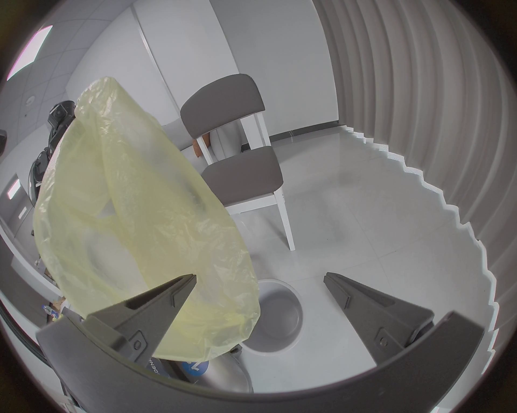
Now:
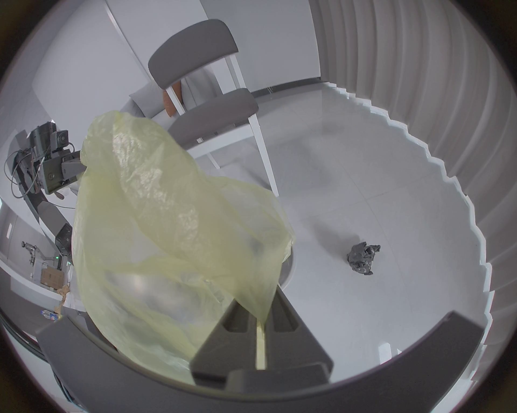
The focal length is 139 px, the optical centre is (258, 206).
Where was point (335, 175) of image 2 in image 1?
[350, 232]
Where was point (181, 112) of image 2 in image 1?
[209, 162]
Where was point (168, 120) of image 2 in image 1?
[196, 159]
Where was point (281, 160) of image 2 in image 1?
[299, 212]
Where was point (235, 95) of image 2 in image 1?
[261, 157]
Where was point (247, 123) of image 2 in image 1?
[272, 193]
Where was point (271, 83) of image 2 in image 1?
[292, 127]
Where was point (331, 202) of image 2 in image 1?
[344, 260]
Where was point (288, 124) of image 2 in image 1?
[307, 172]
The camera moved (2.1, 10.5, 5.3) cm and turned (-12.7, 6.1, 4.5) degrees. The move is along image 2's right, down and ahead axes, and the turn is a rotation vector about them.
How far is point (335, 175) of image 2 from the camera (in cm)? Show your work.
Same point in image 1: (350, 232)
Lens distortion: too large to triangulate
Estimated depth ≈ 65.2 cm
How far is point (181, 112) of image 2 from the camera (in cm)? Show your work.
Same point in image 1: (209, 162)
Lens distortion: too large to triangulate
Estimated depth ≈ 58.2 cm
